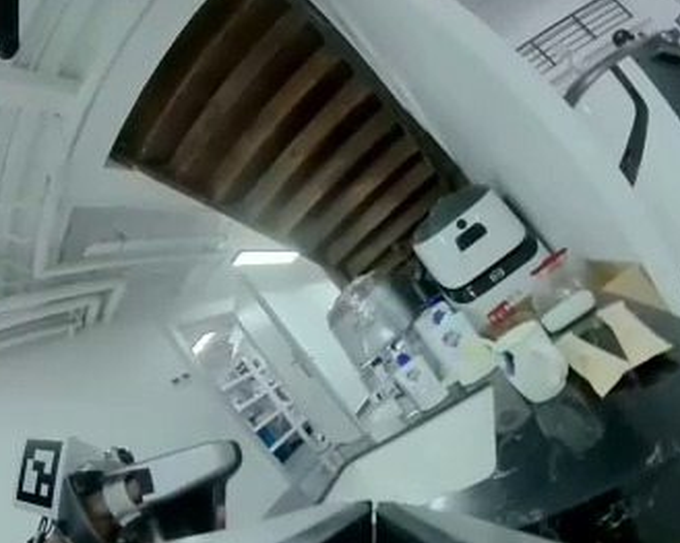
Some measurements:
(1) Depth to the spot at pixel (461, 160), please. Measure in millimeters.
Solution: 2261 millimeters
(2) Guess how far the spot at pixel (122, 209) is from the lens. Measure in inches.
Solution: 80.0 inches
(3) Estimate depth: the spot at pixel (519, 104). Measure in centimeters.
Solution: 81.4 centimeters
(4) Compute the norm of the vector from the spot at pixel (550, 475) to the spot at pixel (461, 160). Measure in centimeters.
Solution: 240.7 centimeters
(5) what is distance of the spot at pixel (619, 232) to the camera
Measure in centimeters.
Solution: 70.9 centimeters
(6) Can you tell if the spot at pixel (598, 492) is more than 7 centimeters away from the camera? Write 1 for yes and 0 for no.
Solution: 1
